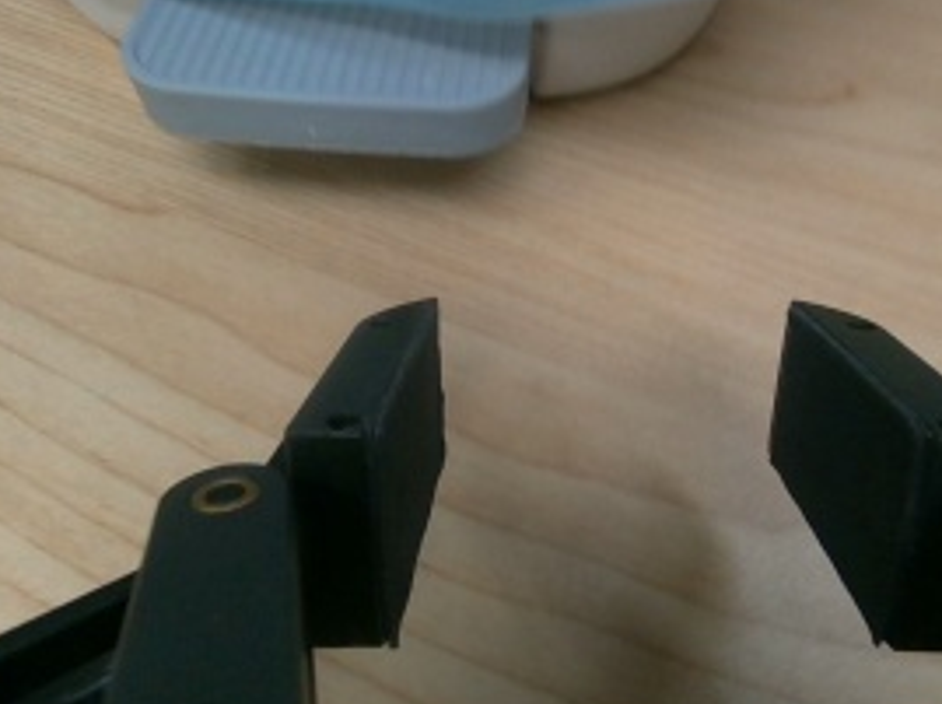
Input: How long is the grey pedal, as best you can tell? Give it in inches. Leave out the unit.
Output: 2.5
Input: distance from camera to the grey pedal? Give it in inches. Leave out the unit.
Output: 4.8
